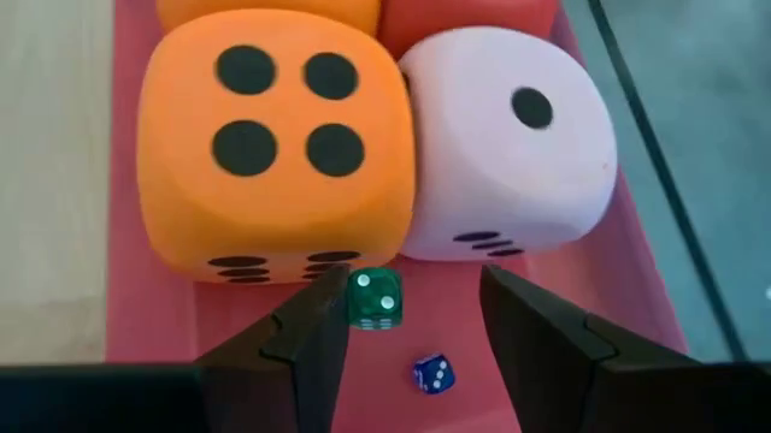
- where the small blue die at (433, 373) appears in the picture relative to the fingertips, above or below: below
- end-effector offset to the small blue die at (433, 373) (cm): right 1.1, down 7.1, forward 4.2
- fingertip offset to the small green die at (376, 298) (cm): left 1.3, down 0.0, back 0.8
